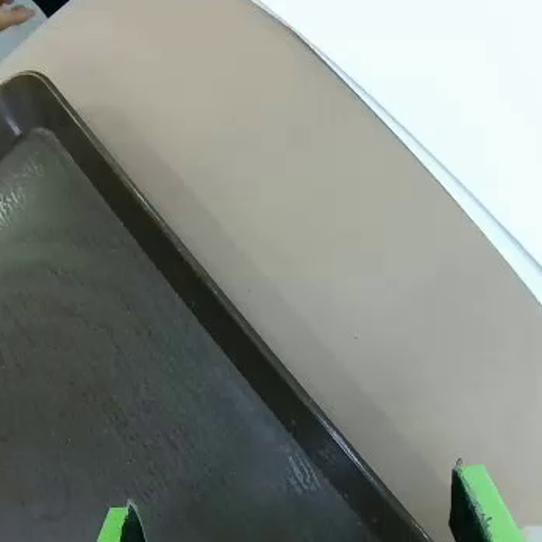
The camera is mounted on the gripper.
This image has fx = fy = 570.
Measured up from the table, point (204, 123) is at 0 cm.
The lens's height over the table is 25 cm.
